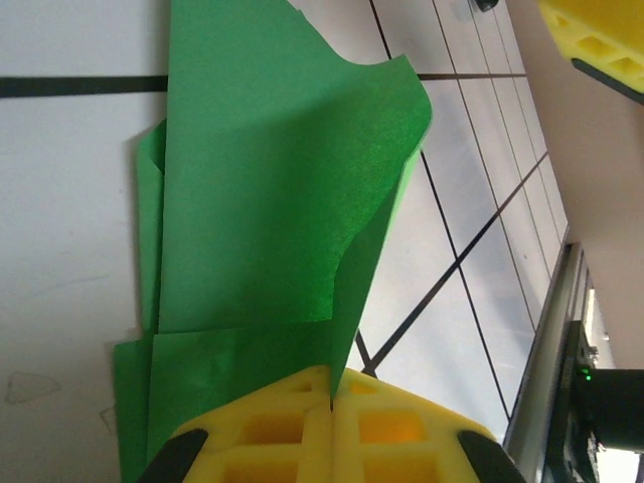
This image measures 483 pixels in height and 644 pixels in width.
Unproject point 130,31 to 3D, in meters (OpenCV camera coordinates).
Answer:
(-0.044, -0.049, 0.091)

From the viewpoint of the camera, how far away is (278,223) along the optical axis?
112 mm

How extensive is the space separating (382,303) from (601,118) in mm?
531

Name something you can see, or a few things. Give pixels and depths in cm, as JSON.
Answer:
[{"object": "green paper", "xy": [273, 201], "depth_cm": 11.1}, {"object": "white grid table", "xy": [60, 253], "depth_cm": 7.2}]

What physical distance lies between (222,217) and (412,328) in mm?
98

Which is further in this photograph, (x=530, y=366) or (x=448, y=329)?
(x=530, y=366)

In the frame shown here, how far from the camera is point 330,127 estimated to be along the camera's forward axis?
0.132m

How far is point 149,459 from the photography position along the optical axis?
77 millimetres

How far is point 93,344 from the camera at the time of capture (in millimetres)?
73

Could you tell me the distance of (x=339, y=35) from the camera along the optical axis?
0.163m

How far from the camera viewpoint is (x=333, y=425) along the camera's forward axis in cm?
6.6

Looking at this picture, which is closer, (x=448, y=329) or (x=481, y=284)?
(x=448, y=329)

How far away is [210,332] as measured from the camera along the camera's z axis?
0.297 ft

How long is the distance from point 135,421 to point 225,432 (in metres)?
0.024

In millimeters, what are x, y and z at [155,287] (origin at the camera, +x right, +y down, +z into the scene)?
(-35, 9, 85)

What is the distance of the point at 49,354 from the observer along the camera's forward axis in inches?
2.68

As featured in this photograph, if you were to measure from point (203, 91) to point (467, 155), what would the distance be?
20.3cm

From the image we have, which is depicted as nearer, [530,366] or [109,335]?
[109,335]
